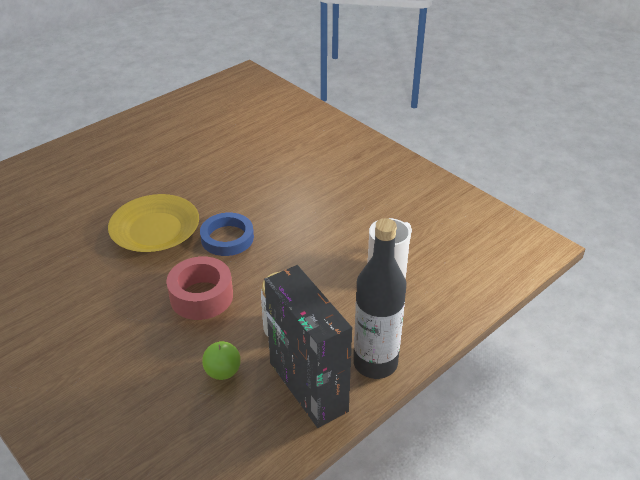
Okay, how far behind the bottle at [379, 307] does the plate at [153, 223] sit?
(A) 0.29 meters
(B) 0.14 meters
(C) 0.20 meters
(D) 0.41 meters
=> D
what depth is the box at [309, 344] at
(A) 1.85 meters
(B) 0.32 meters
(C) 1.03 meters
(D) 0.57 meters
=> C
Which is closer: the spot at [483, 260], the spot at [432, 34]?
(A) the spot at [483, 260]
(B) the spot at [432, 34]
=> A
How far does the camera sit from the spot at [211, 278]?
(A) 3.45 meters
(B) 2.17 meters
(C) 1.37 meters
=> C
Can you measure the bottle at [379, 307] to the box at [309, 344]?
(A) 0.13 meters
(B) 0.04 meters
(C) 0.07 meters
(D) 0.02 meters
=> A
Work out how far the spot at [74, 200] is from the camera's viewpoint.
(A) 2.33 meters
(B) 0.71 meters
(C) 1.05 meters
(D) 1.57 meters
=> D
